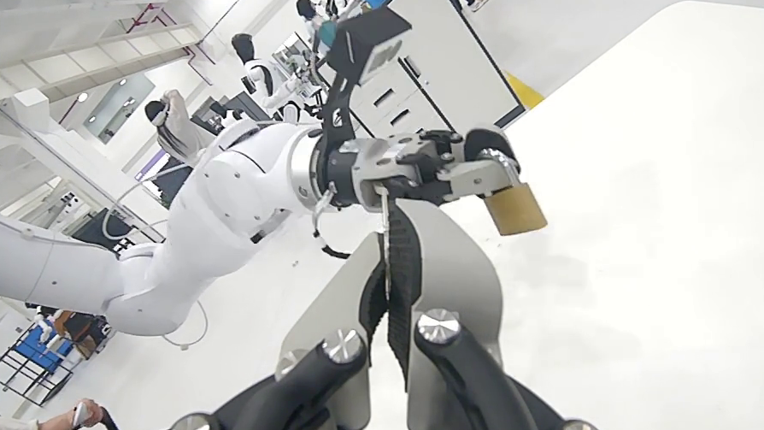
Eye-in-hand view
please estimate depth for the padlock Around 29.4 cm
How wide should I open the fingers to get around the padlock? Around 3.3 cm
